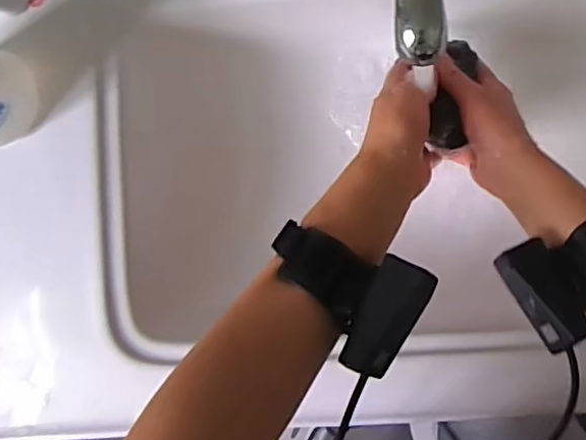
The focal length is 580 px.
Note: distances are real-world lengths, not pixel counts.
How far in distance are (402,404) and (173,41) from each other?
36.4cm

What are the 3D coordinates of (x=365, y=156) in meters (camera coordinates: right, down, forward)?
(0.050, -0.044, 0.390)

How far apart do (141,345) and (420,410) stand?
0.236 metres

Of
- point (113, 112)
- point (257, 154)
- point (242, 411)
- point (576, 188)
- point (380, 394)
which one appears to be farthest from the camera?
point (257, 154)

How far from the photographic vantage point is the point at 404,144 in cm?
39.1

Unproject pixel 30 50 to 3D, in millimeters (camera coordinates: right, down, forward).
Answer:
(-212, -144, 515)

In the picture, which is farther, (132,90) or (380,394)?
(132,90)

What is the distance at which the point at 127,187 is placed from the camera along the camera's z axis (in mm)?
533

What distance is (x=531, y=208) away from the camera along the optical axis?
1.305 feet

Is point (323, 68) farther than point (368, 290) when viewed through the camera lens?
Yes

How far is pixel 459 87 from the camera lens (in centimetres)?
42.3

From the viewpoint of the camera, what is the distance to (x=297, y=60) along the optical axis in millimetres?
580

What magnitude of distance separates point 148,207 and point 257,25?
0.195m

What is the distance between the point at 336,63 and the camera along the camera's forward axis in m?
0.588

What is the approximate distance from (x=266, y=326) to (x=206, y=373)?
0.124 feet

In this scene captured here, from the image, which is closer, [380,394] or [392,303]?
[392,303]

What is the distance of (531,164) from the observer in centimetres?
39.4

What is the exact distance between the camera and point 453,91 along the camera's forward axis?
1.407 ft

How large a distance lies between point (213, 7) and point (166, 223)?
201 mm

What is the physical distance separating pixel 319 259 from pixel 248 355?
0.066m

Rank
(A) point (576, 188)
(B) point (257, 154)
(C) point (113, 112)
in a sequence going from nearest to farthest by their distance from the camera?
1. (A) point (576, 188)
2. (C) point (113, 112)
3. (B) point (257, 154)

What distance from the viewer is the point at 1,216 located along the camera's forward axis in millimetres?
544

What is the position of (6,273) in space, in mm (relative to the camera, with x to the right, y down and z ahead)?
(-230, 38, 554)
